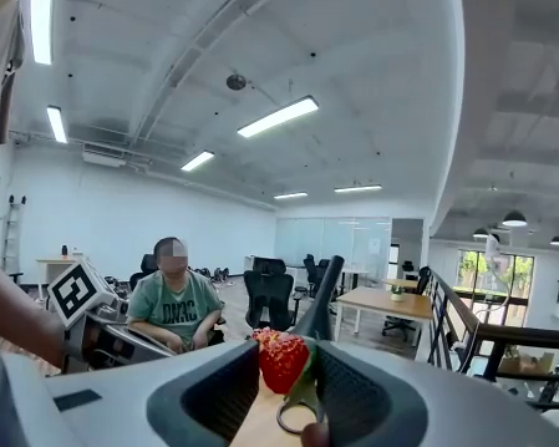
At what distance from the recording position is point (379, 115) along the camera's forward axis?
287.6cm

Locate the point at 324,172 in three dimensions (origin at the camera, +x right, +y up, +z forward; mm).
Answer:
(1383, 1620, 5776)

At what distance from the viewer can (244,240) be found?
20.607 feet

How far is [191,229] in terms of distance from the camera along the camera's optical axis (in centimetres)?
510.9

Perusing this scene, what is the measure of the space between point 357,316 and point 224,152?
15.906 ft

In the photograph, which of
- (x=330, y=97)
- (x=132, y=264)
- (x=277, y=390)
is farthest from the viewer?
(x=132, y=264)

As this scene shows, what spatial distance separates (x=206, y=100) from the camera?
2.934 m

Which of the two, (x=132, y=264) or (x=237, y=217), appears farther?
(x=237, y=217)

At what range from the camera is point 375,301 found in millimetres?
1793

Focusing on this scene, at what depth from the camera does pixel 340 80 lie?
7.667ft

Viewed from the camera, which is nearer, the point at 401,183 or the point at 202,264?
the point at 401,183

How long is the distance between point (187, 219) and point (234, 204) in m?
1.657

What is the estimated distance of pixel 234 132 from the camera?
3955mm

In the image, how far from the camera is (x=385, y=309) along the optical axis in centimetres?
157.1

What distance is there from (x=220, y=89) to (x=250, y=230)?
4.426 meters

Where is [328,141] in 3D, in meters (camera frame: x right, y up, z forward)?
(1.049, 1.842, 3.998)

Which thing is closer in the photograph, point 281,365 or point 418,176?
point 281,365

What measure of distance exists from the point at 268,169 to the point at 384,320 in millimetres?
5095

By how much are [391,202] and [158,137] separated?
20.195ft

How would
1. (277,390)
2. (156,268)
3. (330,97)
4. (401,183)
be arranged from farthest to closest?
(401,183), (330,97), (156,268), (277,390)

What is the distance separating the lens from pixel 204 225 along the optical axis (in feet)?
17.726

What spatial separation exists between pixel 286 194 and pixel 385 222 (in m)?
3.073

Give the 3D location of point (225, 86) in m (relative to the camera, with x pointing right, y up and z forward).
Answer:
(-0.839, 2.154, 2.635)
